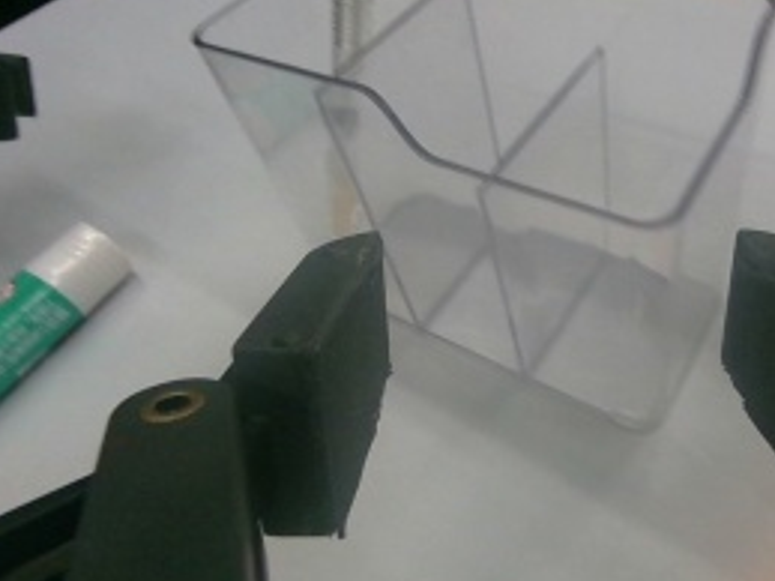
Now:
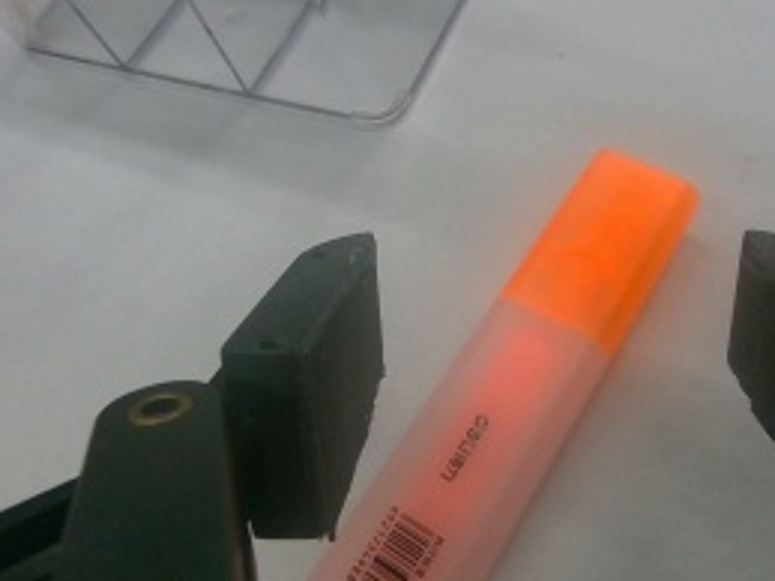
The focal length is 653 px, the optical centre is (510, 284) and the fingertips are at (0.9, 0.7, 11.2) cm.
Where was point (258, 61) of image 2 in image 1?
[536, 343]
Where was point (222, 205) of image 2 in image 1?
[498, 481]
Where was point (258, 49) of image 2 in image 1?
[537, 331]
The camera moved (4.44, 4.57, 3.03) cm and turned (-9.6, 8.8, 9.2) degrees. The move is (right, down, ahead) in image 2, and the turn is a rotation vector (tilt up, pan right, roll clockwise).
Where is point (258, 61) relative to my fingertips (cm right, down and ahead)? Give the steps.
Same point in image 1: (536, 343)
Lens distortion: small
With the camera's turn undone = (536, 343) rotated by (9.6, -8.8, -9.2) degrees = (436, 237)
Parallax in x = 436 − 258 = 178 px
Pixels from centre = 436 − 510 = -74 px
Depth = (focal length × move right − pixels from centre × move ahead) / parallax = (653 × 4.44 − (-74) × 3.03) / 178 = (2899.32 − (-224.22)) / 178 = 3123.54 / 178 = 17.5 cm
Right of the camera = (x − centre x) × depth / focal length = (258 − 510) × 17.5 / 653 = -6.8 cm
Down from the camera = (y − centre y) × depth / focal length = (61 − 284) × 17.5 / 653 = -6.0 cm
Offset = (right, down, depth) − fingertips = (-6.8, -6.0, 17.5) − (0.9, 0.7, 11.2) = (-7.7, -6.7, 6.3) cm
Is that point where the fingertips would close? no
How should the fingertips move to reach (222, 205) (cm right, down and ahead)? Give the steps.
Same point in image 1: (498, 481)
Lens distortion: small
With the camera's turn undone = (498, 481) rotated by (9.6, -8.8, -9.2) degrees = (422, 375)
Parallax in x = 422 − 222 = 200 px
Pixels from centre = 422 − 510 = -88 px
Depth = (focal length × move right − pixels from centre × move ahead) / parallax = (653 × 4.44 − (-88) × 3.03) / 200 = (2899.32 − (-266.64)) / 200 = 3165.96 / 200 = 15.8 cm
Right of the camera = (x − centre x) × depth / focal length = (222 − 510) × 15.8 / 653 = -7.0 cm
Down from the camera = (y − centre y) × depth / focal length = (205 − 284) × 15.8 / 653 = -1.9 cm
Offset = (right, down, depth) − fingertips = (-7.0, -1.9, 15.8) − (0.9, 0.7, 11.2) = (-7.9, -2.6, 4.6) cm
Is that point where the fingertips would close? no
